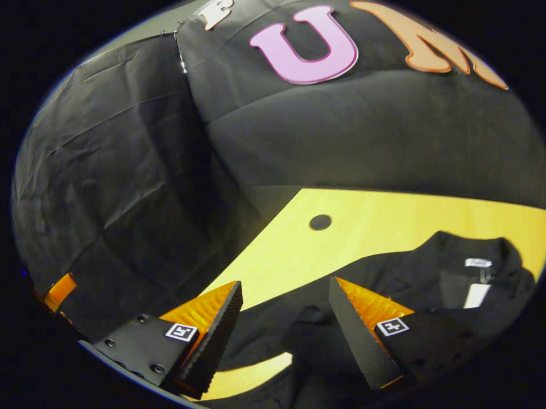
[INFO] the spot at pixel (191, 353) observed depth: 4.7 cm
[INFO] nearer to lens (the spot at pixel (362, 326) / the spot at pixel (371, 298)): the spot at pixel (362, 326)
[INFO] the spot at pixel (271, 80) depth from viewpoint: 35.0 cm
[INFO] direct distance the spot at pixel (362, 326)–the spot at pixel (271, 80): 49.4 cm
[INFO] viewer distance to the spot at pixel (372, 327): 6.3 cm
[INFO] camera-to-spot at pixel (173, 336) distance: 5.2 cm
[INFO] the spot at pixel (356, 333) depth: 7.3 cm
